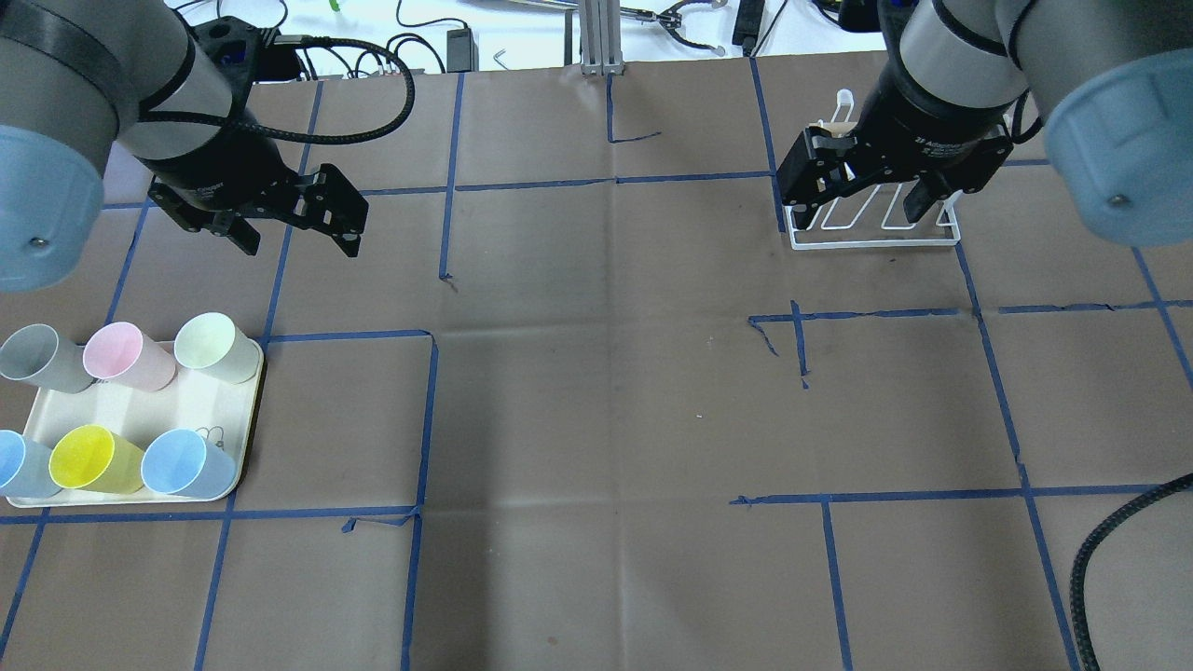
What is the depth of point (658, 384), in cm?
84.4
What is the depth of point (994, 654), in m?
0.700
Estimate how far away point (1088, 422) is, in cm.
79.9
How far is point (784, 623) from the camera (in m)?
0.724
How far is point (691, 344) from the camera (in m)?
0.868
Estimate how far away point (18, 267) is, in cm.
27.9
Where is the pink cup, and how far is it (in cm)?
(118, 351), 86.1 cm
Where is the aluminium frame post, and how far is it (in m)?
(599, 20), 0.975 m
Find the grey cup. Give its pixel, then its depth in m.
(33, 353), 0.863 m
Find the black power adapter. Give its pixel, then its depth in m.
(463, 53), 1.194 m
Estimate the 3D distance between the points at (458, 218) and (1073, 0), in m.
0.827
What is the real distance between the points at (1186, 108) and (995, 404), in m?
0.686
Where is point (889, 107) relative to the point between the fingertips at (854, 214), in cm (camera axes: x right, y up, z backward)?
-3.5, 3.8, 14.5
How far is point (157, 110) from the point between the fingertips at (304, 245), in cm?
21.3
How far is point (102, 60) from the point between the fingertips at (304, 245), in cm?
27.5
